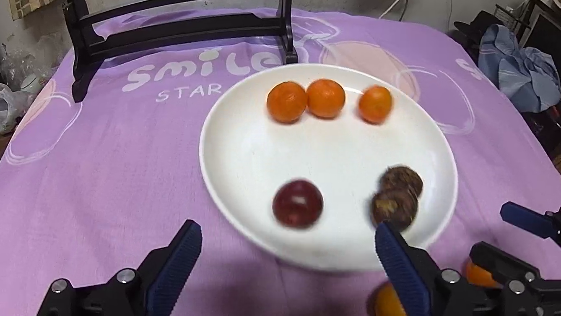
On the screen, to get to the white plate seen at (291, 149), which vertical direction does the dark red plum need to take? Up
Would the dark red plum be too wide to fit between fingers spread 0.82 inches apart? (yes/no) Yes
